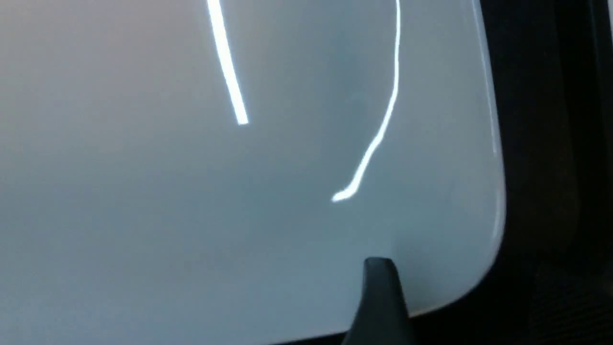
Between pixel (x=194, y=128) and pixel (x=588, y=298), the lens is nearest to pixel (x=588, y=298).
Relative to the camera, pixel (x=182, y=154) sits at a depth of 0.170 metres.
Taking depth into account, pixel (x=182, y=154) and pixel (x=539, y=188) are 0.132 metres apart.
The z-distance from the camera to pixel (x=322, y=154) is 0.164 metres.
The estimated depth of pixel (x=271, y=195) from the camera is 0.168 metres.
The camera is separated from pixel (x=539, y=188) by 0.151 metres.
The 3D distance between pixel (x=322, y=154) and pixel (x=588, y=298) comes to 0.096 metres.
